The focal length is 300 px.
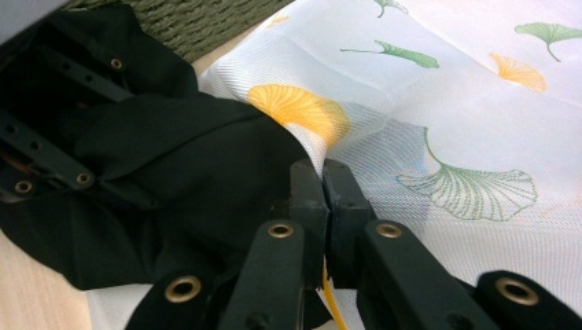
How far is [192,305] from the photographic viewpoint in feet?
0.178

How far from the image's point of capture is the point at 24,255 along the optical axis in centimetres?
20.2

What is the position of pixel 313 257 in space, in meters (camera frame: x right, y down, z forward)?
(0.007, 0.025, 0.081)

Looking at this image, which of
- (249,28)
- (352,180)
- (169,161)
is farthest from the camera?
(249,28)

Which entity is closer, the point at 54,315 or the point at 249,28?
the point at 54,315

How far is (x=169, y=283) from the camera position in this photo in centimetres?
5.9

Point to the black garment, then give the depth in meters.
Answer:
[191,158], 0.149 meters

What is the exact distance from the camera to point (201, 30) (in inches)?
10.04

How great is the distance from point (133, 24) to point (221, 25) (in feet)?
0.262

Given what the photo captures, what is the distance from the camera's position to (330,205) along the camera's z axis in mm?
85

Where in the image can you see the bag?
[466,103]

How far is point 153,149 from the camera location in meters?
0.145

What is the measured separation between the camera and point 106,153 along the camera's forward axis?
0.143 m

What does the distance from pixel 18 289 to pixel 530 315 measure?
0.265 meters

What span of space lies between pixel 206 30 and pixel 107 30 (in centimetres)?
8.8

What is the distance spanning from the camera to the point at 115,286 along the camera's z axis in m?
0.189

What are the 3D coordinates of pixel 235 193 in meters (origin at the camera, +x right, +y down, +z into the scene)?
(-0.028, 0.014, 0.156)

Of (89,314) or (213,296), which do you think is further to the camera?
(89,314)
